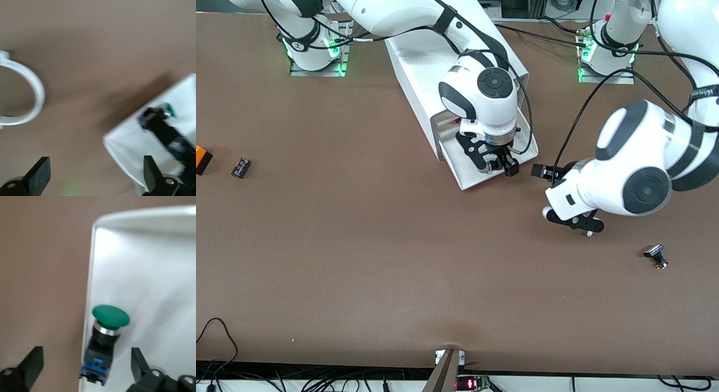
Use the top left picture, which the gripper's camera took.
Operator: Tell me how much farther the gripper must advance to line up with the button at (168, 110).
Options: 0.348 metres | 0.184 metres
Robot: 0.184 metres
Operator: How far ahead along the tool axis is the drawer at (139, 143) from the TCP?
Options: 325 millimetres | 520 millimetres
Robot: 325 millimetres
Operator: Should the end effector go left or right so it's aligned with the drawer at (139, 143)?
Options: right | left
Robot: right
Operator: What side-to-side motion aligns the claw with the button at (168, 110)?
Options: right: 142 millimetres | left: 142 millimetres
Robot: right: 142 millimetres
